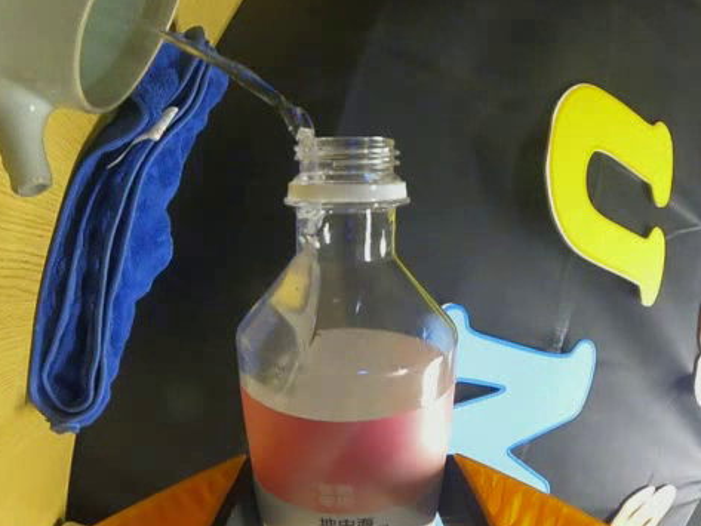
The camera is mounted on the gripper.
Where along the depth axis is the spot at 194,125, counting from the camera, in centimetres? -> 36.5 centimetres.
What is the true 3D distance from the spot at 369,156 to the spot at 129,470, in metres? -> 0.512 metres.
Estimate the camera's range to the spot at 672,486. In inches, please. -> 28.6 inches.
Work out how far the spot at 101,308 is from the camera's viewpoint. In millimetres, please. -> 266 millimetres.
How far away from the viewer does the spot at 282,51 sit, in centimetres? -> 52.8 centimetres.
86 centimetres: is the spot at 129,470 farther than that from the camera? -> Nope.
